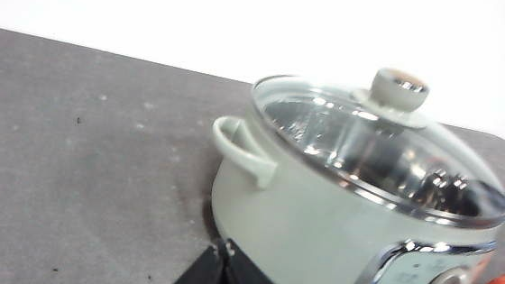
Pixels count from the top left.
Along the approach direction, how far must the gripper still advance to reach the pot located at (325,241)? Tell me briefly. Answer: Roughly 0.146 m.
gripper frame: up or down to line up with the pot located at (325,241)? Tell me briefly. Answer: Shift down.
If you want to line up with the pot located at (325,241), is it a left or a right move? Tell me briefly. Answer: The answer is right.
